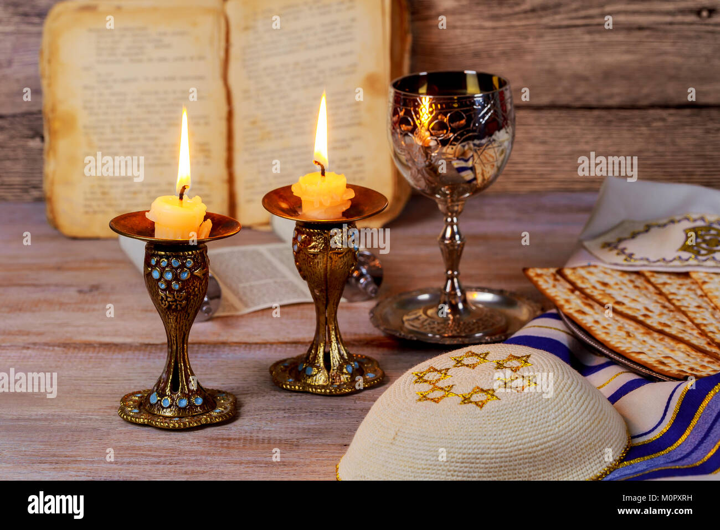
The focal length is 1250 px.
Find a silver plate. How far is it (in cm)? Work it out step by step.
Pixel: (432, 297)
Opposite edges: (370, 316), (540, 310)
Apparent span = √((540 - 370)² + (316 - 310)²) = 170 px
Physical span ≈ 12.0 cm
Distance from the camera = focal length · physical span / apparent span = 1250 · 12.0 / 170 = 88.2 cm
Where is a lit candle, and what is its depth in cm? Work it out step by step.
Pixel: (180, 206)
Opposite edges: (178, 238), (184, 107)
Apparent span = √((184 - 178)² + (238 - 107)²) = 131 px
Physical span ≈ 7.2 cm
Distance from the camera = focal length · physical span / apparent span = 1250 · 7.2 / 131 = 68.7 cm
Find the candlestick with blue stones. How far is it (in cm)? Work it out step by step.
Pixel: (177, 317)
Opposite edges: (173, 239), (179, 427)
Apparent span = √((179 - 173)² + (427 - 239)²) = 188 px
Physical span ≈ 10.7 cm
Distance from the camera = focal length · physical span / apparent span = 1250 · 10.7 / 188 = 71.1 cm
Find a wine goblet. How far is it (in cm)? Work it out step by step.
Pixel: (448, 174)
Opposite edges: (451, 73), (453, 343)
Apparent span = √((453 - 451)² + (343 - 73)²) = 270 px
Physical span ≈ 18.0 cm
Distance from the camera = focal length · physical span / apparent span = 1250 · 18.0 / 270 = 83.3 cm
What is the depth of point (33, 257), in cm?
100.5
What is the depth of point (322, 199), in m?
0.720
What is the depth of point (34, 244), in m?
1.044
